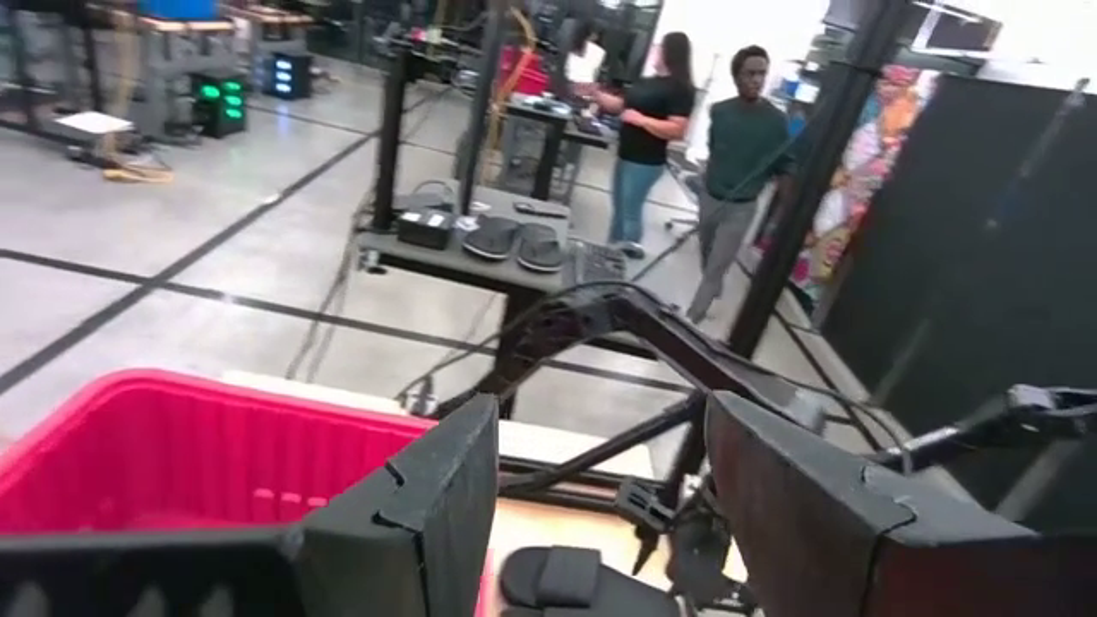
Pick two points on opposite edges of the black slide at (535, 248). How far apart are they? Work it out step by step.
True size ≈ 10.6 cm
Opposite edges: (518, 248), (561, 248)
Apparent size = 561 - 518 = 43 px
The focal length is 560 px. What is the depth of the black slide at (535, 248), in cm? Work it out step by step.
Distance from the camera = focal length * true size / apparent size = 560 * 10.6 / 43 = 138.0 cm
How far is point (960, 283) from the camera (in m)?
2.699
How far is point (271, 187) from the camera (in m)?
3.761
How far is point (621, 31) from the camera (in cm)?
483.3
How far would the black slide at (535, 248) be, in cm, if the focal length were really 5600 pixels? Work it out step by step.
Distance from the camera = focal length * true size / apparent size = 5600 * 10.6 / 43 = 1380.5 cm
